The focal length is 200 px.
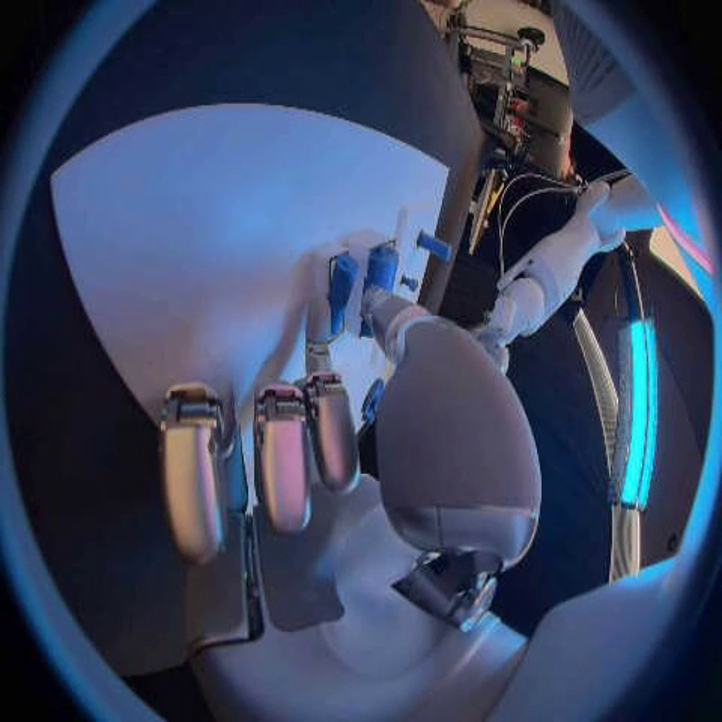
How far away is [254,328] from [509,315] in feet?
1.284

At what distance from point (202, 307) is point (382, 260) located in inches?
4.37

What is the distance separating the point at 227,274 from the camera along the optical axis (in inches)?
3.11

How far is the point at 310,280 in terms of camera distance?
125mm

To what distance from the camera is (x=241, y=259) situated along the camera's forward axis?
0.081m

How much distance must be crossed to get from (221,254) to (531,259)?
1.605 feet

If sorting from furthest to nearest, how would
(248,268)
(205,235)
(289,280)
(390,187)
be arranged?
(390,187) → (289,280) → (248,268) → (205,235)

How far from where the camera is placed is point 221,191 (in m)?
0.060

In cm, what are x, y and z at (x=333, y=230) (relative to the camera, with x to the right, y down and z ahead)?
(-1.5, -6.7, 12.2)

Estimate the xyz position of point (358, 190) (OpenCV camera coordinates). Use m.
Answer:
(0.001, -0.094, 0.123)

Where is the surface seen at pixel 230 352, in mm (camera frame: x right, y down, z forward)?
(-67, -3, 96)

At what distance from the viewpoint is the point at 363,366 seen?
0.265 metres

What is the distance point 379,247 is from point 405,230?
84 mm

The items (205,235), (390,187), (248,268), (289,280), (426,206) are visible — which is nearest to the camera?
(205,235)

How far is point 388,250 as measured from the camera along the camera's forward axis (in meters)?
0.144

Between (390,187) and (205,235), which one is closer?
(205,235)

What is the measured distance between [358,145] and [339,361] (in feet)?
0.497

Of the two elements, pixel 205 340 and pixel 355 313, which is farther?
pixel 355 313

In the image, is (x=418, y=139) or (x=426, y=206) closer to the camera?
(x=418, y=139)

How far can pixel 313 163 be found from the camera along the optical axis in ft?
0.287

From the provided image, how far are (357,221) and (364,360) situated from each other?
0.493 ft

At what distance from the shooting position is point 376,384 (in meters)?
0.345

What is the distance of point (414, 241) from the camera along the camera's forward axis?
0.754 ft
